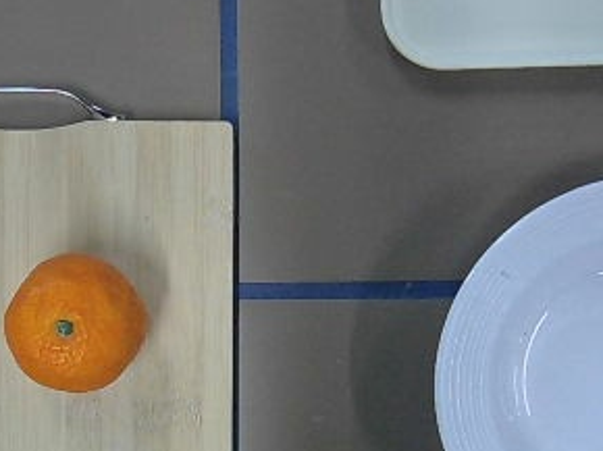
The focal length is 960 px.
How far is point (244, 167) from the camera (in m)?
0.55
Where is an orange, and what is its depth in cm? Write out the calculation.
Position in the image: (77, 321)
Edge pixels: (37, 381), (113, 267)
Apparent size = sqrt((113 - 37)^2 + (381 - 267)^2) = 137 px
Real size ≈ 7.1 cm
Depth = focal length * real size / apparent size = 960 * 7.1 / 137 = 49.8 cm
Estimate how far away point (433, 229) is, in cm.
54.5
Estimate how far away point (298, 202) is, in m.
0.55
